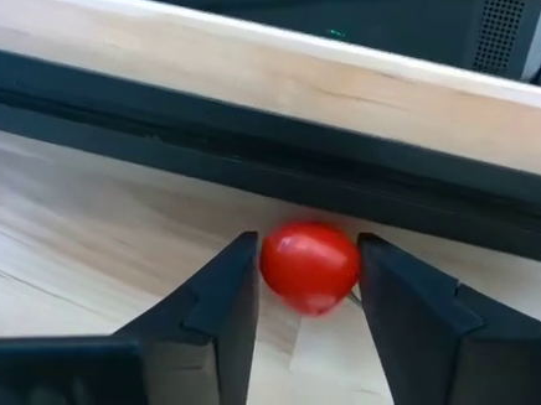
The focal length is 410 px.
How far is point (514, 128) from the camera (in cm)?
10.6
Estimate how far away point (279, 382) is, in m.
0.125
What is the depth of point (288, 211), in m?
0.120
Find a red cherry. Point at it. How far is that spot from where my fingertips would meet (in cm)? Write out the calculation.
Where the fingertips would meet: pixel (318, 251), depth: about 10.9 cm
Red cherry: pixel (310, 266), depth: about 10.3 cm
Forward = object depth - fingertip depth = 10.3 - 10.9 = -0.6 cm
Right of the fingertips: about -0.3 cm
Down from the fingertips: about 0.3 cm
Straight-line distance = sqrt(forward^2 + right^2 + down^2) = sqrt((-0.6)^2 + (-0.3)^2 + 0.3^2) = 0.7 cm
